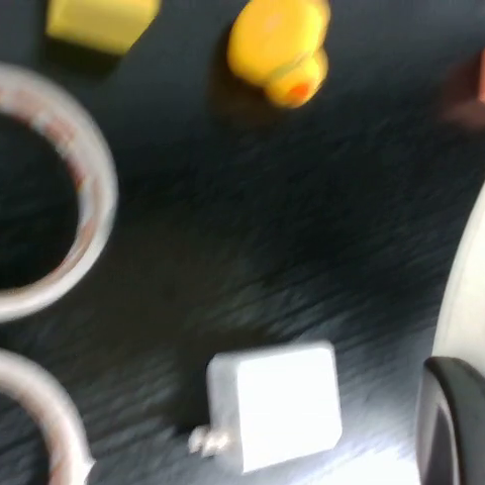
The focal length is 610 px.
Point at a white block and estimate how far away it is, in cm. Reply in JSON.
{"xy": [272, 405], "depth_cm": 27.8}
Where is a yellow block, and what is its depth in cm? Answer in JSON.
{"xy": [101, 19], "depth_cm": 27.5}
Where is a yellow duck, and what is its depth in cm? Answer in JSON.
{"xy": [278, 45], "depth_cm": 30.5}
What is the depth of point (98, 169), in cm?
27.2
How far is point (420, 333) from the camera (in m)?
0.372
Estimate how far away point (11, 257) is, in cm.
26.4
